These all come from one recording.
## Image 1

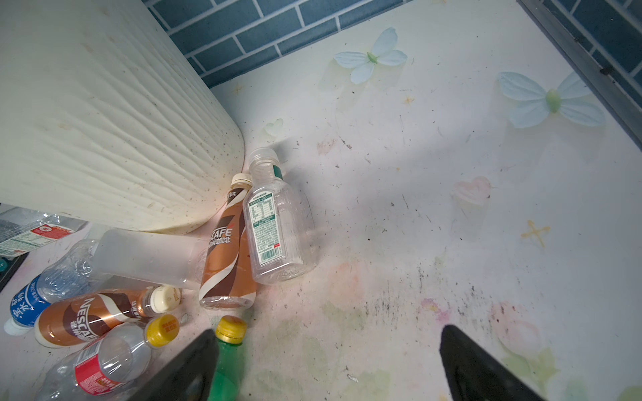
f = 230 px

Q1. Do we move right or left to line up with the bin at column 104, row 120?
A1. left

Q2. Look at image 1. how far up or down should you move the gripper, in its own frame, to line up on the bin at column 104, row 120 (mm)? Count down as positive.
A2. -65

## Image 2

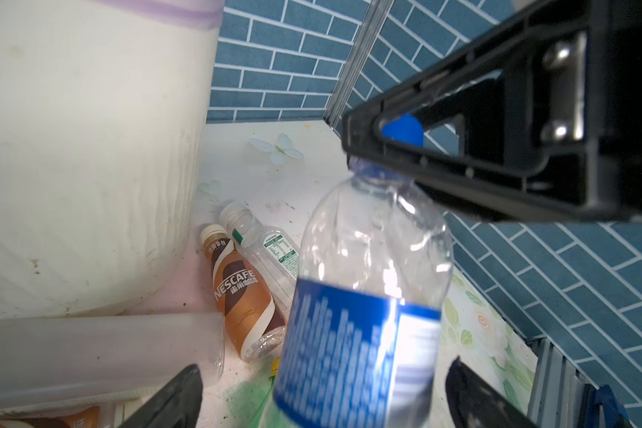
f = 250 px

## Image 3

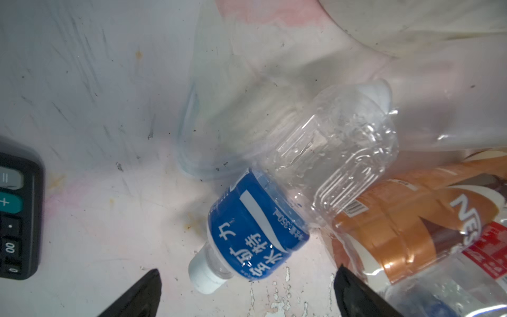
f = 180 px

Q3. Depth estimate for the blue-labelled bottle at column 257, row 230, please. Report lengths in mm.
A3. 104

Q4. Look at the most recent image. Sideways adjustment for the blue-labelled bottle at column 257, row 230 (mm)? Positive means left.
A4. -7

